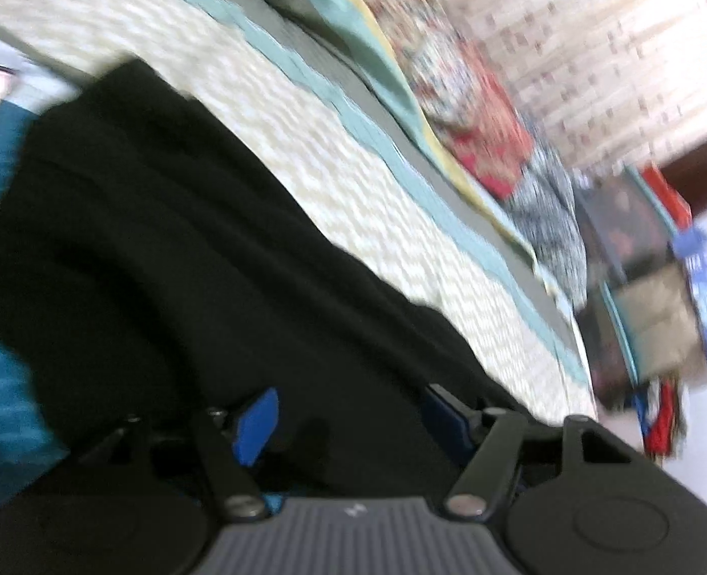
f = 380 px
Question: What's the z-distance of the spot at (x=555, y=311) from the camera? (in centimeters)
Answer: 89.5 cm

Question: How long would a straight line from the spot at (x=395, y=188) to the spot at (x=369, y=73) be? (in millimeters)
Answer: 270 mm

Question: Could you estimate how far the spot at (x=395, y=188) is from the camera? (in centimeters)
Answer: 50.0 cm

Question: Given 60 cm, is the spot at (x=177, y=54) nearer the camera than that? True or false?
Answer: true

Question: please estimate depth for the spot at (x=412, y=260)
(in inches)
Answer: 17.1 in

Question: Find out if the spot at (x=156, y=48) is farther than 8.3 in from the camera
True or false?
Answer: true

